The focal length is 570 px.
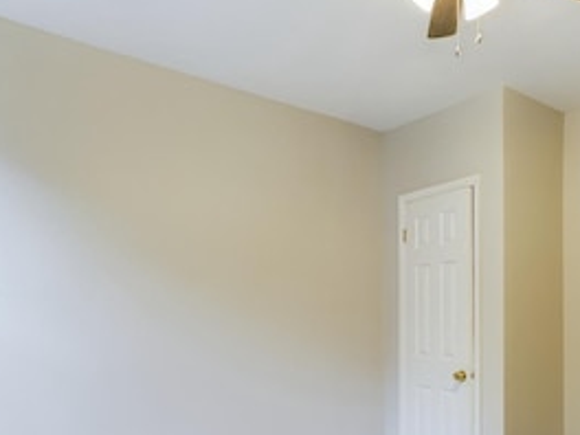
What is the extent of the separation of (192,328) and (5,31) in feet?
5.06

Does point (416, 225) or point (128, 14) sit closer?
point (128, 14)

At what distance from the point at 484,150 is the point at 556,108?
0.64 metres

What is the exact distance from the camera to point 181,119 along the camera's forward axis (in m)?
3.44

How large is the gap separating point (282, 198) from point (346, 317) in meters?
0.85

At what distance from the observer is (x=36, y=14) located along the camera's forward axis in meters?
3.05

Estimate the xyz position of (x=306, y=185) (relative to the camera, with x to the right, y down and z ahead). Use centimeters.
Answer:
(14, -17, 378)

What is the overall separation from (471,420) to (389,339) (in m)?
0.90

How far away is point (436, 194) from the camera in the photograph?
11.7ft

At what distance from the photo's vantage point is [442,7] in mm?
2063

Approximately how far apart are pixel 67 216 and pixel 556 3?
241 cm

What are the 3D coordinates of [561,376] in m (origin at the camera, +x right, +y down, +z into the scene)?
(1.70, 0.99, 3.21)

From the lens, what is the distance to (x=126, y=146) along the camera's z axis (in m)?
3.27

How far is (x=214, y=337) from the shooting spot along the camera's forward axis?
3298 mm

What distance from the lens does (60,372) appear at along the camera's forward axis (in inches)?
115

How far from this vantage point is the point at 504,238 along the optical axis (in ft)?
10.1

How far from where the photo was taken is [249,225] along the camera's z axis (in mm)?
3525

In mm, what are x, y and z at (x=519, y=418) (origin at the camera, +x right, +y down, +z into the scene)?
(1310, 1146, 2936)

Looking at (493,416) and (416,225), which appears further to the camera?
(416,225)

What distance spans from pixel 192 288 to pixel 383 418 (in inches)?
61.1

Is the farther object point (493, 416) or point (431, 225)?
point (431, 225)
